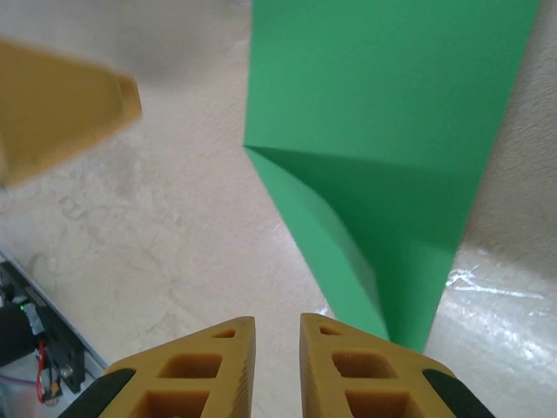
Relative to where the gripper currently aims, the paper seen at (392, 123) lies four centimetres right and four centimetres up.
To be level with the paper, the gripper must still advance five centimetres.
